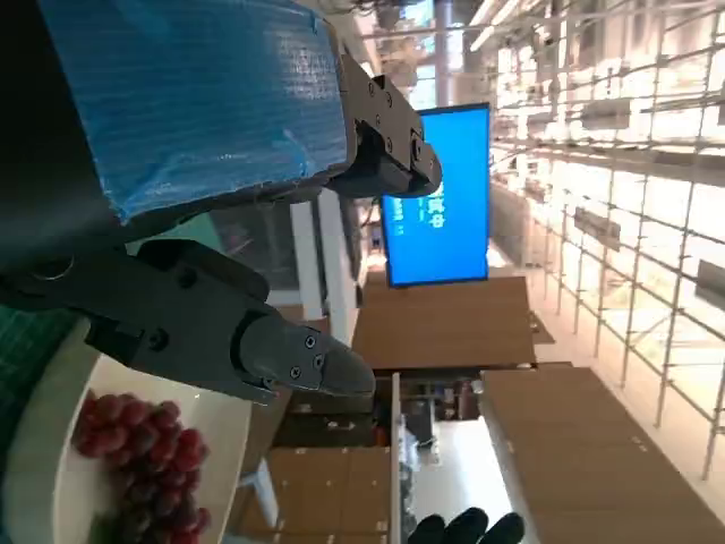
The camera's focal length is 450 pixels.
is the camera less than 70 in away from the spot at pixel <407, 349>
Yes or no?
No.
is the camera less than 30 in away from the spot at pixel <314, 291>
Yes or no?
No.
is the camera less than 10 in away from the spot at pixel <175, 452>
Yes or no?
No.
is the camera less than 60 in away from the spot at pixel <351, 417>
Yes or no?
No.
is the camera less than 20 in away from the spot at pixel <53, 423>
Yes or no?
Yes.
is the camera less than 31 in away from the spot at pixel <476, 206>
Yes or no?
No.
